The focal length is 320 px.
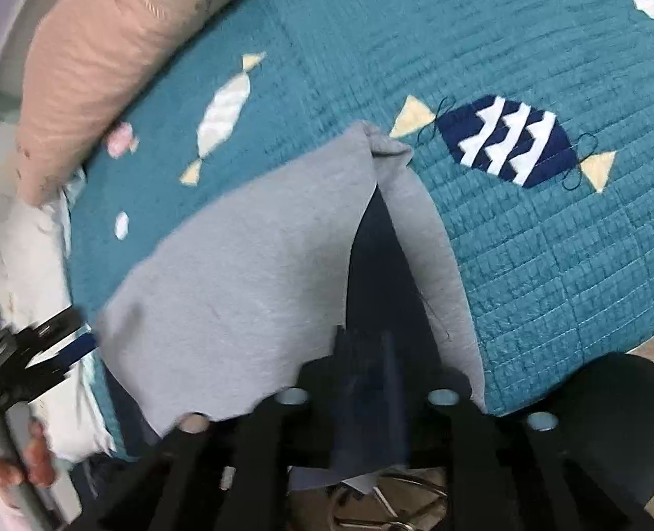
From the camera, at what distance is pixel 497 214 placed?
19.7 centimetres

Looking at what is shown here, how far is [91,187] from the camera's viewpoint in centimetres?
52.3

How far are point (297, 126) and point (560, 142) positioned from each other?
22.4 cm

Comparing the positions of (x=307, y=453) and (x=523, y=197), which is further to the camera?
(x=523, y=197)

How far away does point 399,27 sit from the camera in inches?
9.17

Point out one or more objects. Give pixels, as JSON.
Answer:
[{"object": "garment", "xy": [257, 283]}]

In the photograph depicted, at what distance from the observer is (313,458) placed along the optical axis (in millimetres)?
69

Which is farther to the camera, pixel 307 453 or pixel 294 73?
pixel 294 73

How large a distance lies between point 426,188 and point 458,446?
19.3cm

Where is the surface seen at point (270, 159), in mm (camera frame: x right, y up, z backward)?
(-54, 99, -289)

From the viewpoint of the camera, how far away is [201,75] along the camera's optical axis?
0.36 m

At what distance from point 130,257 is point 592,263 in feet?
1.74

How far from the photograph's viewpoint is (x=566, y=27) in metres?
0.16

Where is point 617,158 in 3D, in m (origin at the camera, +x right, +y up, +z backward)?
(0.207, 0.077, -0.151)

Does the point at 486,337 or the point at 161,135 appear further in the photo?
the point at 161,135

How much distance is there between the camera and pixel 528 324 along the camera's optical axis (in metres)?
0.18

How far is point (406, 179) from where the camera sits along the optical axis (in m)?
0.22

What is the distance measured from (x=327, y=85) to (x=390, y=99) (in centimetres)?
6.6
